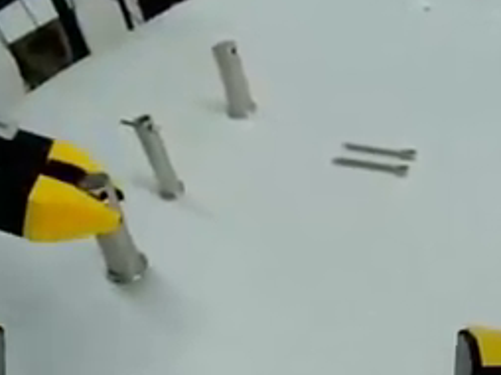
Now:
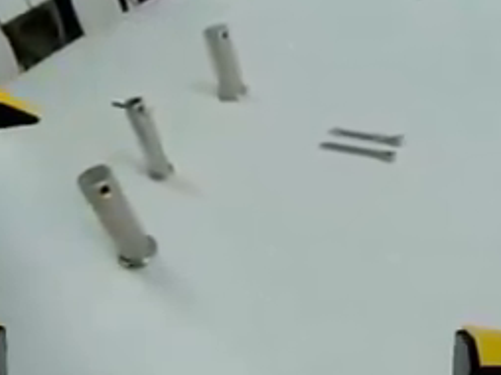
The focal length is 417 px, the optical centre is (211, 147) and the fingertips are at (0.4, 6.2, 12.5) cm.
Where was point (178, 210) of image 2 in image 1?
[187, 228]
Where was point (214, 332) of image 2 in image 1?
[223, 350]
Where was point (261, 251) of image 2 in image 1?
[272, 268]
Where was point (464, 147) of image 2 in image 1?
[475, 157]
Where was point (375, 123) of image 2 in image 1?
[387, 137]
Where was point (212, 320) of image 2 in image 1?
[221, 338]
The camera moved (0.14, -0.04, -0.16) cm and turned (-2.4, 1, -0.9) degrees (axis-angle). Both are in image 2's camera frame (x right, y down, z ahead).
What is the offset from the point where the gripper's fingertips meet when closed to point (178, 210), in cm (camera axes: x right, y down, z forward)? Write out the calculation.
In image 1: (187, 228)
Lens distortion: small
Corrected for the turn = (187, 228) rotated by (2.4, -1, 0.9) degrees = (179, 210)
Disparity in x = 179 − 178 = 1 px, too small to triangulate
Depth ≈ 27.2 cm
Right of the camera = (x − centre x) × depth ÷ focal length = (178 − 211) × 27.2 ÷ 417 = -2.2 cm
Down from the camera = (y − centre y) × depth ÷ focal length = (210 − 147) × 27.2 ÷ 417 = 4.1 cm
Offset = (right, down, depth) − fingertips = (-2.2, 4.1, 27.2) − (0.4, 6.2, 12.5) = (-2.6, -2.1, 14.7) cm
Between the fingers? no
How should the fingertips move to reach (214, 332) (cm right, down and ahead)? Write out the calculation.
In image 1: (223, 350)
Lens distortion: too large to triangulate
Depth ≈ 19.4 cm
Right of the camera ≈ 0.1 cm
Down from the camera ≈ 9.2 cm
Offset = (right, down, depth) − fingertips = (0.1, 9.2, 19.4) − (0.4, 6.2, 12.5) = (-0.3, 3.0, 6.9) cm
Between the fingers? no
